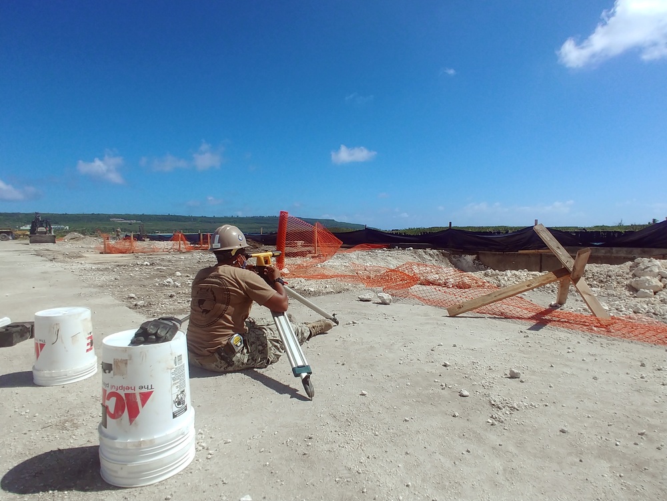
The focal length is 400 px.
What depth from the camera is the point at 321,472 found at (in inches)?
90.3

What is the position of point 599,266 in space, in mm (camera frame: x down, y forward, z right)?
(481, 12383, 8157)

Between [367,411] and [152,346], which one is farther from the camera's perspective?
[367,411]

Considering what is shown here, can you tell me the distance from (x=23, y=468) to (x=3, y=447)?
1.26 feet

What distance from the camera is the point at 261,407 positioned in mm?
3104

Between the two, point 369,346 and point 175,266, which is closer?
point 369,346

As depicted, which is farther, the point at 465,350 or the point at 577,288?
the point at 577,288

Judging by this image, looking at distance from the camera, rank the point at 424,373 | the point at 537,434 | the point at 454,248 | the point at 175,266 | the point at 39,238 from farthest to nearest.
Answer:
the point at 39,238 > the point at 454,248 > the point at 175,266 > the point at 424,373 > the point at 537,434

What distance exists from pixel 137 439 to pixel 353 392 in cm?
180

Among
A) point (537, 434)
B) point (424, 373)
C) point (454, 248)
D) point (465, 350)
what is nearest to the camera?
point (537, 434)

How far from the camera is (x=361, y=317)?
613 centimetres

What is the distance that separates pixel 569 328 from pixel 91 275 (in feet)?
37.5

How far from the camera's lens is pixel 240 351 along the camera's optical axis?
373 cm

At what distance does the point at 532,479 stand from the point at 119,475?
225 centimetres

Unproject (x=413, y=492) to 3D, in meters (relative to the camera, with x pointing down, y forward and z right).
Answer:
(1.28, 2.14, 0.43)

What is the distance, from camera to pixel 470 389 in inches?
136

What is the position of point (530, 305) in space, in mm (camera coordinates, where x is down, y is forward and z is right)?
(982, 7203, 3519)

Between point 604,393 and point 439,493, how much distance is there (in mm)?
2165

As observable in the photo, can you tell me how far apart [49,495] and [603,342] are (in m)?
5.52

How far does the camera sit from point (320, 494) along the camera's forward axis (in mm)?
2105

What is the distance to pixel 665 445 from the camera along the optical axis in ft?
8.66

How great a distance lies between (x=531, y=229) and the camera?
16609 millimetres

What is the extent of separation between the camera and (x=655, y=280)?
866cm
